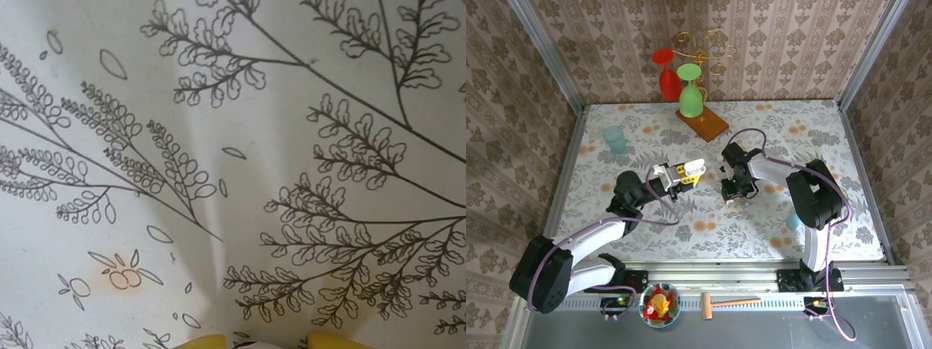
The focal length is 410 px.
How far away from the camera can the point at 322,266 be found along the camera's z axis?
82 millimetres

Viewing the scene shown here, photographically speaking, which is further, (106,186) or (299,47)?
(106,186)

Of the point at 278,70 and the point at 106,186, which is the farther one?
the point at 106,186

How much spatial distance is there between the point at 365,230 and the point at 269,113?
29mm

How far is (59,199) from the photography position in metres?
0.098

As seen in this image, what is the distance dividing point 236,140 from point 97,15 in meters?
0.035

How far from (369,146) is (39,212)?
0.258 feet

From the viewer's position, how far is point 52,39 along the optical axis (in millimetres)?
85

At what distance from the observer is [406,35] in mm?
64

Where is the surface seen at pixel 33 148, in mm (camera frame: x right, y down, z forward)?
(-45, -6, 95)

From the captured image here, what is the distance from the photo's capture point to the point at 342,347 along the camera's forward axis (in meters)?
0.078

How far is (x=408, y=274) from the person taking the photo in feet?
0.251

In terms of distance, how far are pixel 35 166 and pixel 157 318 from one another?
4.6 centimetres

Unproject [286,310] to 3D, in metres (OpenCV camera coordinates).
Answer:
(0.012, 0.030, 0.088)

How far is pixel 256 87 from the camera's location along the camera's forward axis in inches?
2.95

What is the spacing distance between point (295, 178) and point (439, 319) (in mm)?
41

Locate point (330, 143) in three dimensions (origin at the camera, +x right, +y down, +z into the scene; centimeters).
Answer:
(1.8, -0.6, 7.4)

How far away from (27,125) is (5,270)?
4.4 centimetres

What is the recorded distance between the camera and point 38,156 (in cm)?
9.6

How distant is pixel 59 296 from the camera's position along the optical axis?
109 mm
